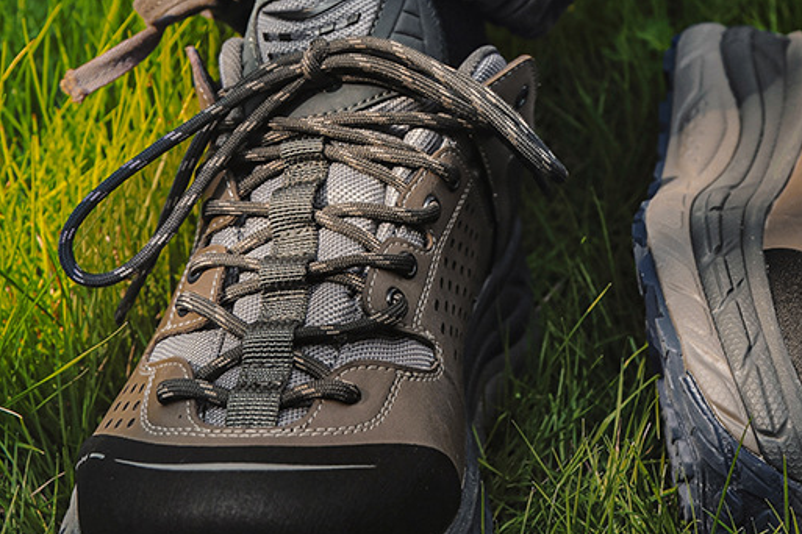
The camera is separated from the shoelace @ <308, 160> by 538 mm.
